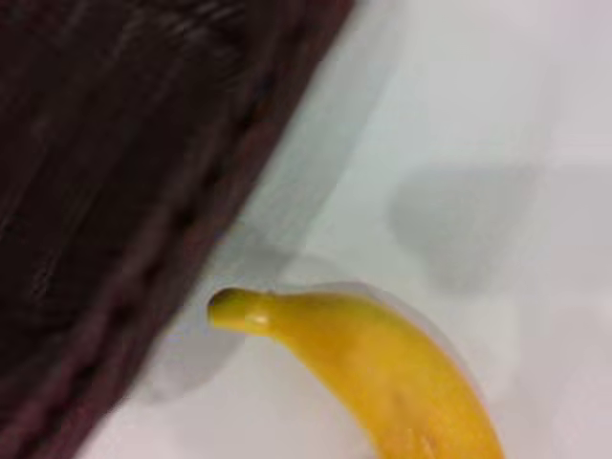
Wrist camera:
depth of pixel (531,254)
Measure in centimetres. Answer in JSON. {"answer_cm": 24.4}
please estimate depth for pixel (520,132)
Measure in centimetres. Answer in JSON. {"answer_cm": 25.6}
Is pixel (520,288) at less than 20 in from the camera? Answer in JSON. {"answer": true}
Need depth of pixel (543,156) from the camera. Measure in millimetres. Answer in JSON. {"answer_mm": 254}
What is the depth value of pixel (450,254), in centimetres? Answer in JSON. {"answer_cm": 24.3}
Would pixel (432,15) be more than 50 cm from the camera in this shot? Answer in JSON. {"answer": false}
